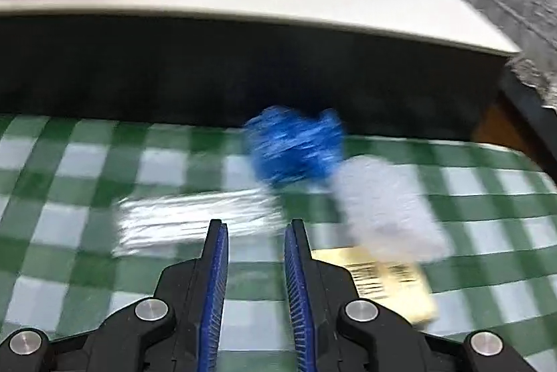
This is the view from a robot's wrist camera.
For the low counter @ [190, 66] versus the white bubbly foam-like wrap, closer to the camera is the white bubbly foam-like wrap.
For the crumpled blue plastic wad versus the barcode, closer to the camera is the barcode.
To fit around the crumpled blue plastic wad, the fingers should spread 0.070 m.
